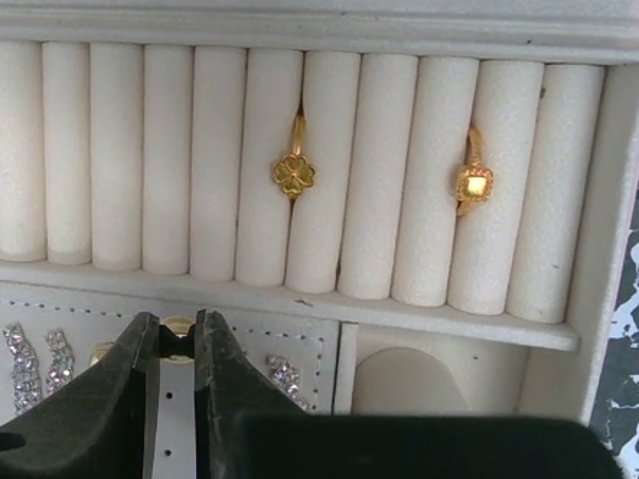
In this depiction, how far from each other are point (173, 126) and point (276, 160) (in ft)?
0.091

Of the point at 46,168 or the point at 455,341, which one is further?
the point at 455,341

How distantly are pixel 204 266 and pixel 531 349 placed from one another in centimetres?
9.4

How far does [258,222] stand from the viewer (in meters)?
0.158

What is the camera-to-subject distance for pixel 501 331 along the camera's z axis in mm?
152

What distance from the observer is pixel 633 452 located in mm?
238

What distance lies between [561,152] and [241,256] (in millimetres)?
78

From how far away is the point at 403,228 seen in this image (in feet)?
0.519

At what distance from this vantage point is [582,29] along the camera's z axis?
0.135 meters

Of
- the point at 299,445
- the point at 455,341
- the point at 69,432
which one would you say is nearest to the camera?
the point at 299,445

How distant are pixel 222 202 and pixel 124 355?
60 mm

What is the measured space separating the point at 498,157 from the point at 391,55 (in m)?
0.034

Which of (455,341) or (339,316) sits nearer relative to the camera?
(339,316)

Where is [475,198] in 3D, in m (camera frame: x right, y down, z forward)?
(0.034, -0.009, 0.150)

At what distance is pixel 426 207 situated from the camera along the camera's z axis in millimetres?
155

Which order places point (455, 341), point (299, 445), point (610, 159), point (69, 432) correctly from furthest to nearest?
point (455, 341) > point (610, 159) > point (69, 432) > point (299, 445)

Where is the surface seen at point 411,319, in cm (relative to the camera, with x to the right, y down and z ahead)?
(2.1, 1.9, 15.2)

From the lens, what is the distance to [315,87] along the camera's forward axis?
0.498 ft

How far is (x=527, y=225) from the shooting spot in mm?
156

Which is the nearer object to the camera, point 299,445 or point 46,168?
point 299,445

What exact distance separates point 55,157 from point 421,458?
0.148m

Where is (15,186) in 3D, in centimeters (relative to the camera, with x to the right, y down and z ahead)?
(-8.2, -1.4, 15.9)

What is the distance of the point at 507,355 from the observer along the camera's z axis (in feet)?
0.617
